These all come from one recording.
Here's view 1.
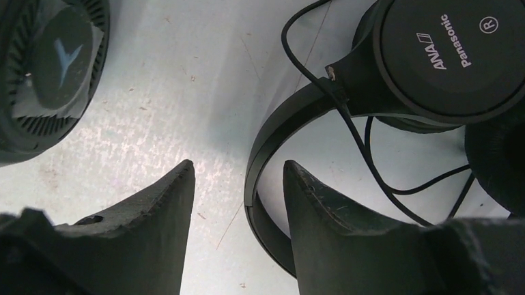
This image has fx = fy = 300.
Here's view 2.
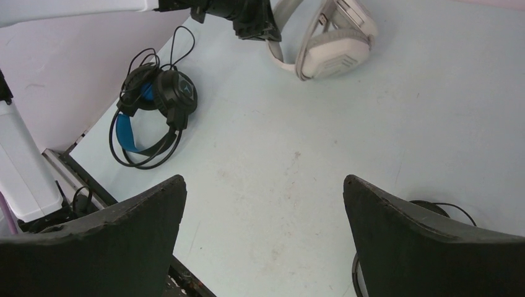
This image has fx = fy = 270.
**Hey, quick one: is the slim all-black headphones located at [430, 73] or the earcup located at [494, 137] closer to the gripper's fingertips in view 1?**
the slim all-black headphones

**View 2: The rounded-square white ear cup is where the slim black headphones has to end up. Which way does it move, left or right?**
right

